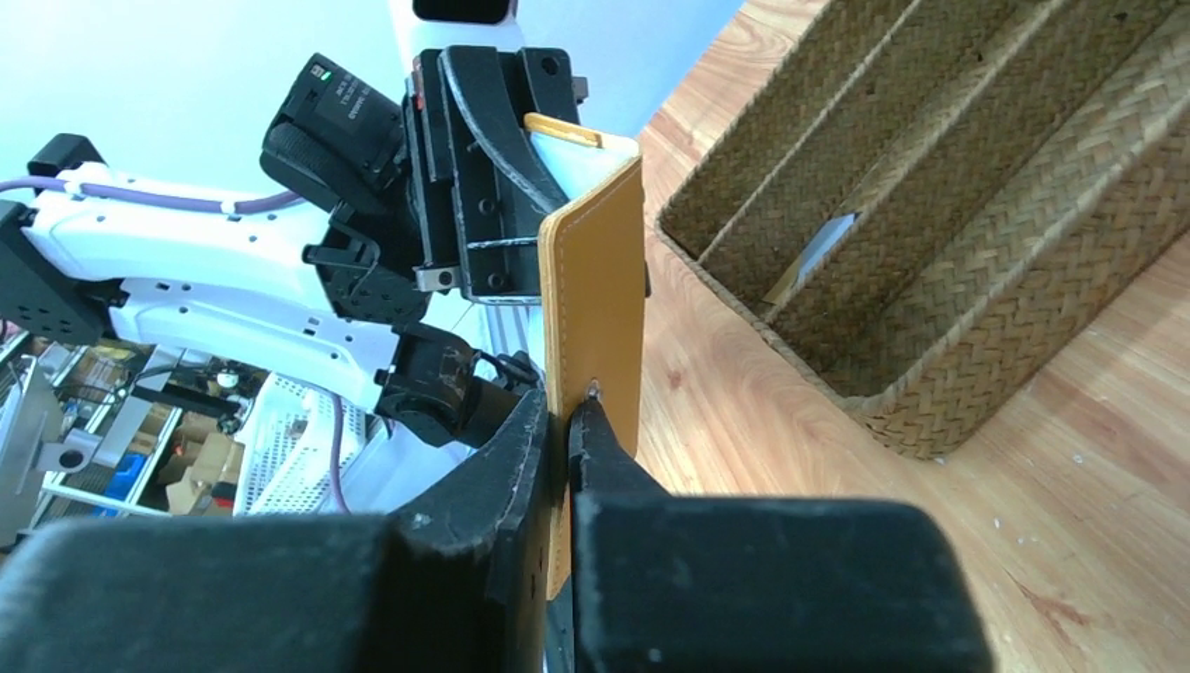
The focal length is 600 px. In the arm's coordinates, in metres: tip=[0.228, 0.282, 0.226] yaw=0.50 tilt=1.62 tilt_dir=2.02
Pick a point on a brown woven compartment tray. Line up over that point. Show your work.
Brown woven compartment tray: at (924, 323)
Going straight down, the gripper lands at: (938, 610)
Gap right in the image ≈ 0.048 m (measured in the arm's xy plane; from this camera angle, the point appears left of the landing spot)
Gap up in the image ≈ 0.132 m
Image right, in the arm's axes = (cos(yaw), sin(yaw)) = (cos(0.50), sin(0.50)) = (0.878, 0.479)
Image up, in the arm's axes = (-sin(yaw), cos(yaw)) = (-0.479, 0.878)
Move = gap right · image right + gap up · image up = 0.048 · (0.878, 0.479) + 0.132 · (-0.479, 0.878) = (-0.021, 0.139) m
Target = tip + move = (0.228, 0.282) + (-0.021, 0.139) = (0.207, 0.421) m
Length of the move = √((-0.021)² + 0.139²) = 0.141 m
Lined up before the move (within 0.02 m)? 0.141 ≥ 0.02, so no
